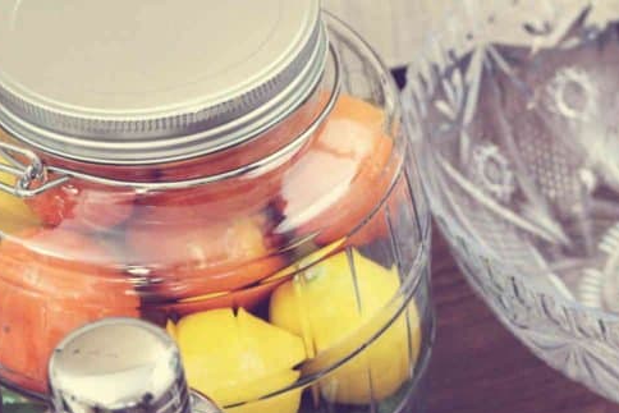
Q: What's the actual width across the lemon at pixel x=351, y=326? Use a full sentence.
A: The lemon at pixel x=351, y=326 has a width of 6.1 centimetres.
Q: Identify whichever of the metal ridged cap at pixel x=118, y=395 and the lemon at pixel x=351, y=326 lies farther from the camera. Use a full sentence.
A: Between the metal ridged cap at pixel x=118, y=395 and the lemon at pixel x=351, y=326, the one lying at greater depth is the lemon.
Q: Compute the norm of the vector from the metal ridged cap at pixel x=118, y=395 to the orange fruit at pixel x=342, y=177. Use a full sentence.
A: The distance separating the metal ridged cap at pixel x=118, y=395 and the orange fruit at pixel x=342, y=177 is roughly 20.1 centimetres.
